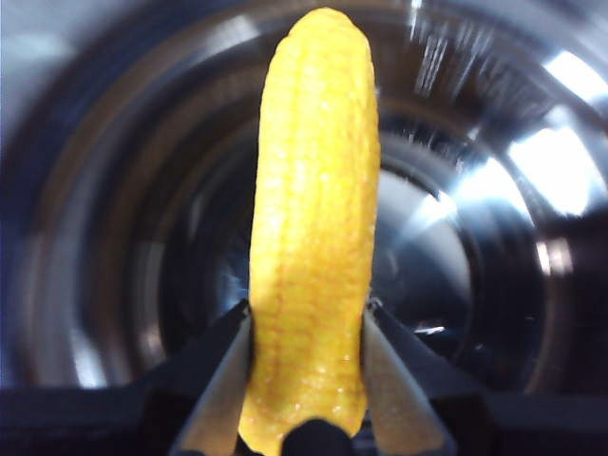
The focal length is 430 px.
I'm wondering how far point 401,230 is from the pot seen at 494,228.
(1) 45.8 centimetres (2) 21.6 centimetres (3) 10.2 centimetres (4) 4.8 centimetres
4
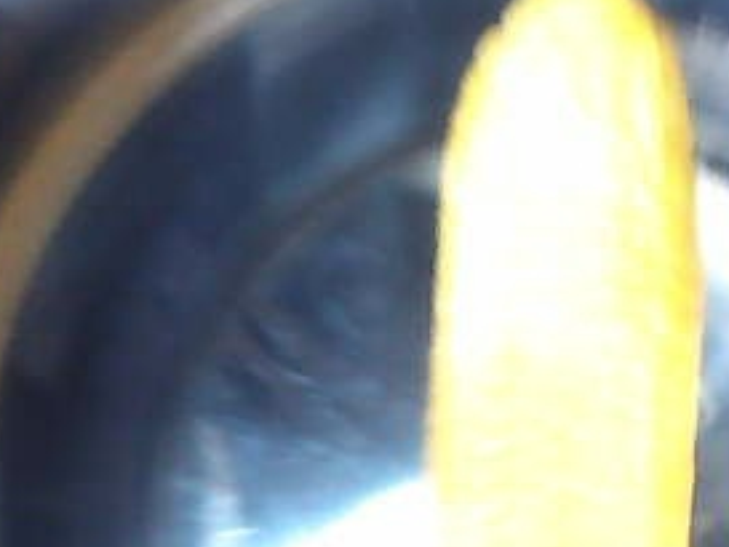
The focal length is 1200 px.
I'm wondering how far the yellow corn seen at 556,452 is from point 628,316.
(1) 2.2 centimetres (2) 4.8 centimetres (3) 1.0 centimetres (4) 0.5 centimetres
1
